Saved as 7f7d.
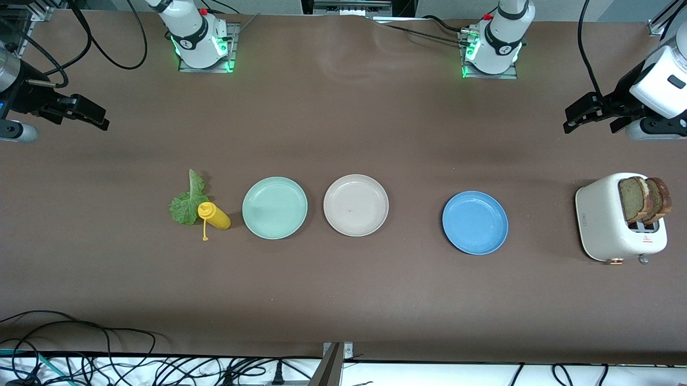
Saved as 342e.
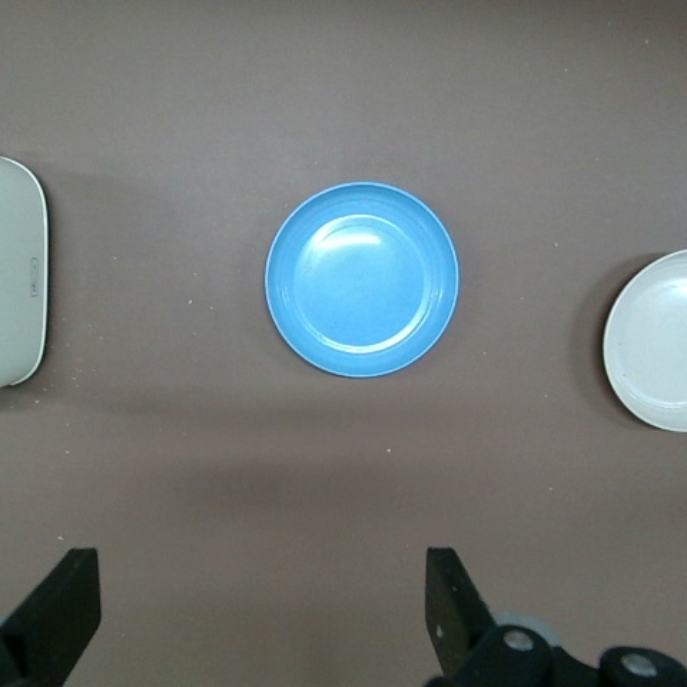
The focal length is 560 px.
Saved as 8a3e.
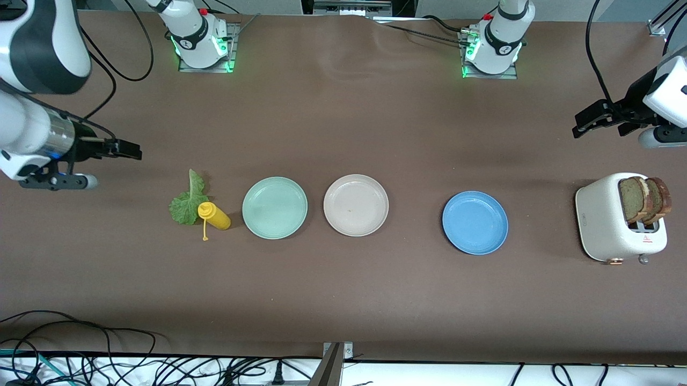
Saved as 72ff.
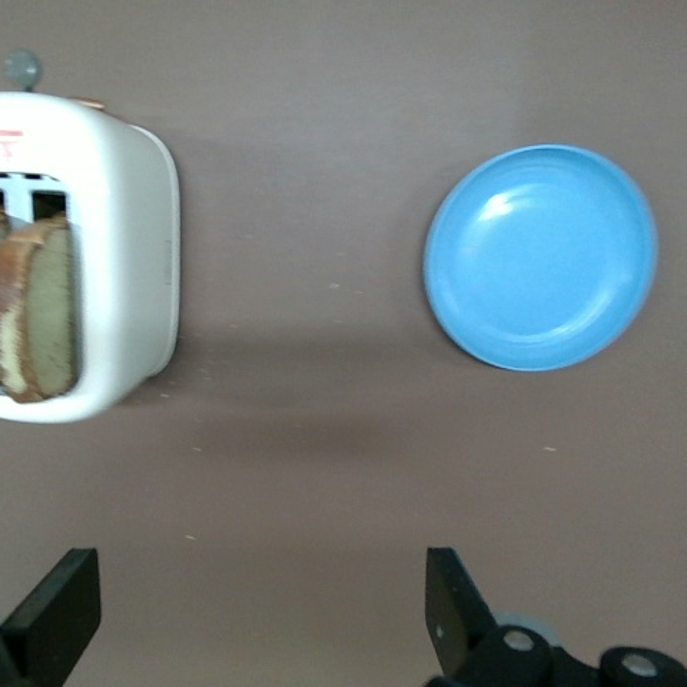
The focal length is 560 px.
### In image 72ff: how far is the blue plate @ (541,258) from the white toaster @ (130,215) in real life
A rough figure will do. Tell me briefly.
0.36 m

